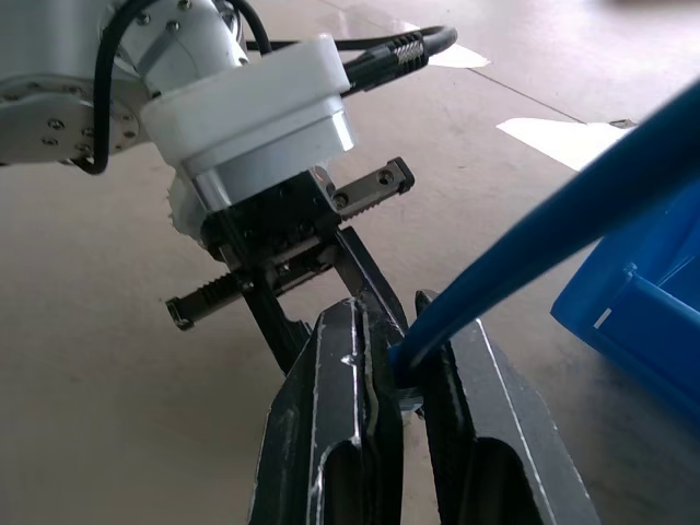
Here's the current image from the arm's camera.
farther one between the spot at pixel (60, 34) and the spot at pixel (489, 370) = the spot at pixel (60, 34)
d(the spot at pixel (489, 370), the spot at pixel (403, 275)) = 5.5 inches
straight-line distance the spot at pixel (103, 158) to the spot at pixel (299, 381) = 6.3 inches
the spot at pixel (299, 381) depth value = 2.7 inches
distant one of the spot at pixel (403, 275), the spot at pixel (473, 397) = the spot at pixel (403, 275)
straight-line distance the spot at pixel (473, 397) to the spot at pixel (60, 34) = 7.2 inches
